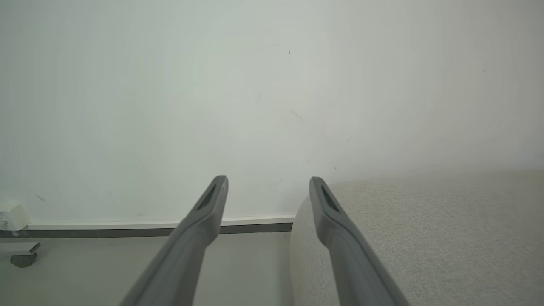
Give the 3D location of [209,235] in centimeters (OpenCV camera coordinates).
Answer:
(-2.5, 2.7, 8.5)

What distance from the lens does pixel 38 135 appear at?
602mm

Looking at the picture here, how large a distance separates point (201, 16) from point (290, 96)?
28.5 cm

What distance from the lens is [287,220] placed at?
749 millimetres

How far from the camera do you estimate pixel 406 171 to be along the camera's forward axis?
67.5cm

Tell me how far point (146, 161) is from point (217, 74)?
351mm

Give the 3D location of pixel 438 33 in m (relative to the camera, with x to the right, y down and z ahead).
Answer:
(0.424, -0.342, 0.499)

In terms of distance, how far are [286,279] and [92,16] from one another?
85.6 centimetres

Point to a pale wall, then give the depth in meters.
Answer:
(272,85), 0.555 meters

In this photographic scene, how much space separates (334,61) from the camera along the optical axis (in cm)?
53.1

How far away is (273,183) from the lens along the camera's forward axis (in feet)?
2.271

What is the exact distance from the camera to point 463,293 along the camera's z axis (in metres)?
0.197

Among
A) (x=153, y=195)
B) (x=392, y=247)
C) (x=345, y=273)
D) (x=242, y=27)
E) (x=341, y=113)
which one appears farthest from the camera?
(x=153, y=195)

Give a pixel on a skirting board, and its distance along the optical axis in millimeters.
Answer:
[106,227], 746 millimeters

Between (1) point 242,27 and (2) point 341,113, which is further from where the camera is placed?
(2) point 341,113

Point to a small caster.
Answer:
[21, 259]

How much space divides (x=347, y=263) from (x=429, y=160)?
2.530 ft

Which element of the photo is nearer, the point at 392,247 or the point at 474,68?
the point at 392,247

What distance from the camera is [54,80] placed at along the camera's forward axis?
53.6 cm

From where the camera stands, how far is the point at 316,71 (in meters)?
0.542
